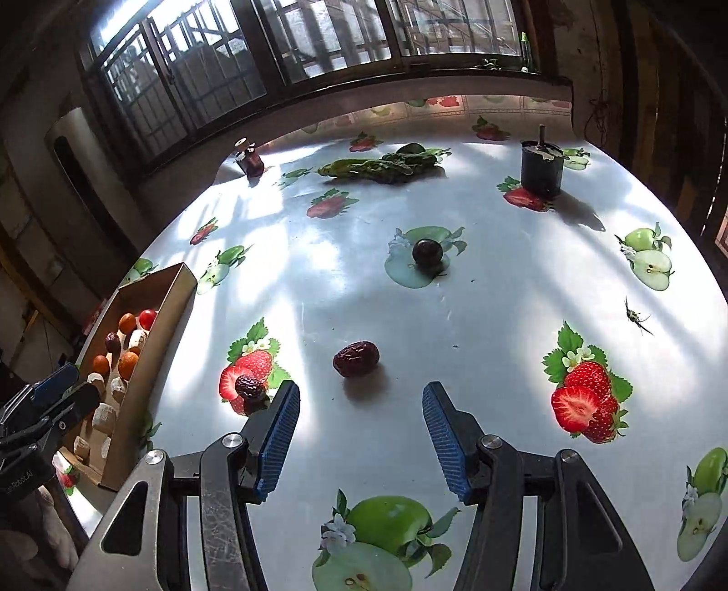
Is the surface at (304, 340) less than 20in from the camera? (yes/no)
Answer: Yes.
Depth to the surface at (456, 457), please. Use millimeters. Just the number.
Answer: 74
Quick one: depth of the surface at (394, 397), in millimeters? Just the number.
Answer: 180
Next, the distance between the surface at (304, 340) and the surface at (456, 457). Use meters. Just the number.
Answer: 0.175
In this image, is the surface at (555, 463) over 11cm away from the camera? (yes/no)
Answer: No.
